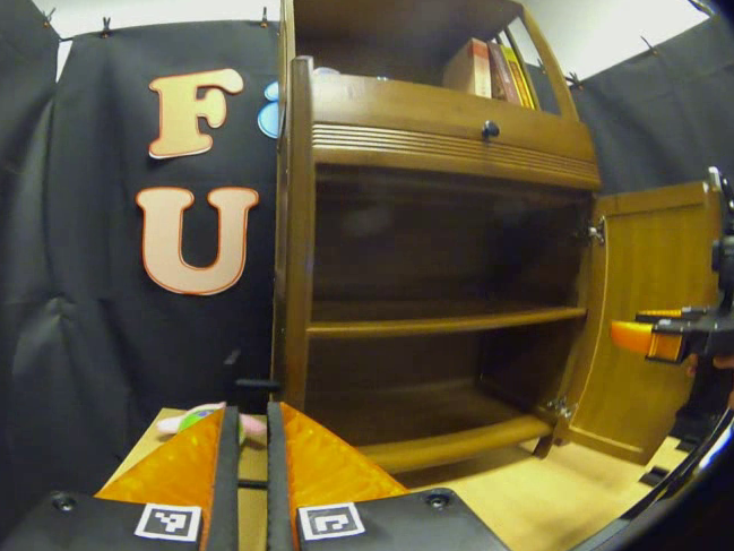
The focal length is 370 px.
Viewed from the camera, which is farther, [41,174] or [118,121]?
[118,121]

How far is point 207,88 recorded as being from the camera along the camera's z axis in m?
0.821

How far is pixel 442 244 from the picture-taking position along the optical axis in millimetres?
855

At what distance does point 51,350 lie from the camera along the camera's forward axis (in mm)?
634

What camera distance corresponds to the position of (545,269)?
723 mm

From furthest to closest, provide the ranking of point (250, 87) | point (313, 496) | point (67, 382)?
point (250, 87) > point (67, 382) > point (313, 496)

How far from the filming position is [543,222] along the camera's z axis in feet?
2.370

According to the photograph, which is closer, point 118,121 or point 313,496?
point 313,496

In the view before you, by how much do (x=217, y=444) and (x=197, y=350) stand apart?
3.068 ft

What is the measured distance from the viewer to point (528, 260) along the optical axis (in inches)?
30.75

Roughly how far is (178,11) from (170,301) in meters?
1.126

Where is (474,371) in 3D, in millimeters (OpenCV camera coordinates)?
(318, 302, 966)

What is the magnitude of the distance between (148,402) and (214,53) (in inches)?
49.55

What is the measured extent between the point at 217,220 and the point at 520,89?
85.0cm

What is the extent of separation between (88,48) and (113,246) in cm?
80.8

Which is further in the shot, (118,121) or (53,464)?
(118,121)

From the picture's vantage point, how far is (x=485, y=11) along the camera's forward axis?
0.646m

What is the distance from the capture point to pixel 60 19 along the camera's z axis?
618mm

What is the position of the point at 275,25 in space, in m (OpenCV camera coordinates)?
(-0.223, -0.918, 0.889)

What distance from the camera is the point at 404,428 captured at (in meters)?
0.714

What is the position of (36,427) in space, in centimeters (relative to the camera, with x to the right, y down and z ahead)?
(-74.7, 47.3, 53.7)

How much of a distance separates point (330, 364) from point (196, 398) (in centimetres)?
46.7

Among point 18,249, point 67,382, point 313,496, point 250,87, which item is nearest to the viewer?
point 313,496
